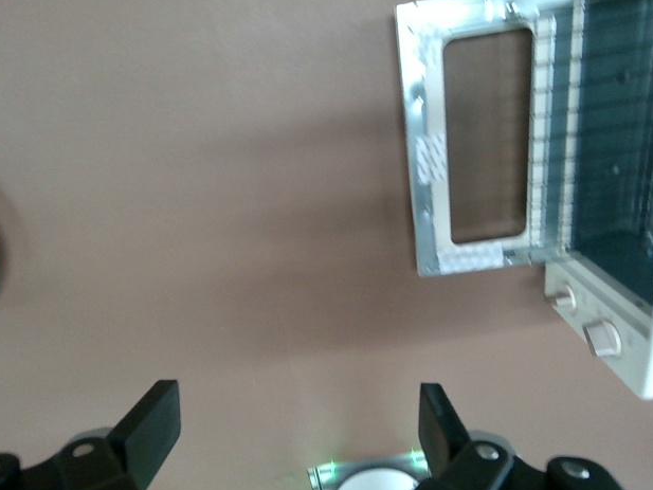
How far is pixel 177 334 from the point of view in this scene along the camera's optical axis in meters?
0.56

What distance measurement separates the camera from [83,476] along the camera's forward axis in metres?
0.09

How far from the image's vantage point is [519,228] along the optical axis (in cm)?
50.7

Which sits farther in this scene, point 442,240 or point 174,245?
point 174,245

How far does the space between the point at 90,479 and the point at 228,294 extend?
0.46m

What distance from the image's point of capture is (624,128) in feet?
1.40

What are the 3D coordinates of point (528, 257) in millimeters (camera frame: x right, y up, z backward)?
(239, -15, -476)

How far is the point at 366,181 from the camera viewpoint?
481mm

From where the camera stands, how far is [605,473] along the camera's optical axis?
0.09 m

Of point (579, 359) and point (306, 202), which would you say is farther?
point (579, 359)

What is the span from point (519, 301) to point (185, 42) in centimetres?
51.4

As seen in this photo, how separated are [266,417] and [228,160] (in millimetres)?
390

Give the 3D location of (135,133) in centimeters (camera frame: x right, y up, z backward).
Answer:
(-21.2, 12.4, -45.4)

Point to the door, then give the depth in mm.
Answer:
(424, 157), 435 mm

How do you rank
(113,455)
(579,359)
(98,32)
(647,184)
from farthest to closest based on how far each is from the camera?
(579,359) → (647,184) → (98,32) → (113,455)

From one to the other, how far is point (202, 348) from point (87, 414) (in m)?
0.22

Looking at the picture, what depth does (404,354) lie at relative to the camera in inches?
22.79

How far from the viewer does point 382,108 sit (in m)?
0.45
